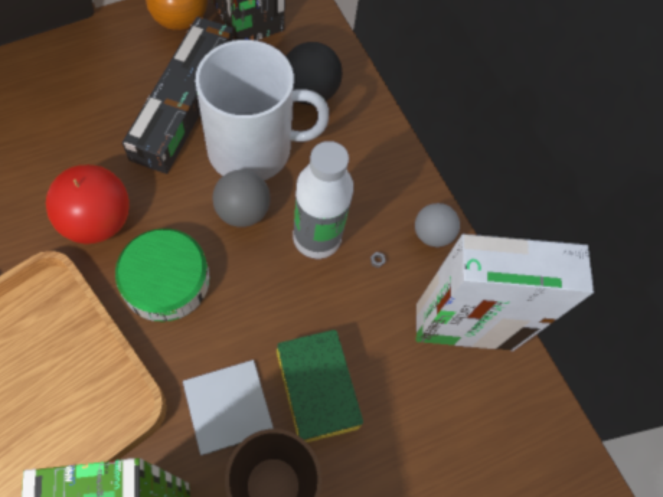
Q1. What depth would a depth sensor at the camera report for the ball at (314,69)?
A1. 64.2 centimeters

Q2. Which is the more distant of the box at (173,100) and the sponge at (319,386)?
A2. the box

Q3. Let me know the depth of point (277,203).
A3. 64.4 centimeters

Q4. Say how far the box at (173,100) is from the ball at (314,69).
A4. 15.0 centimeters

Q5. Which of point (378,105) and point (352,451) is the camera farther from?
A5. point (378,105)

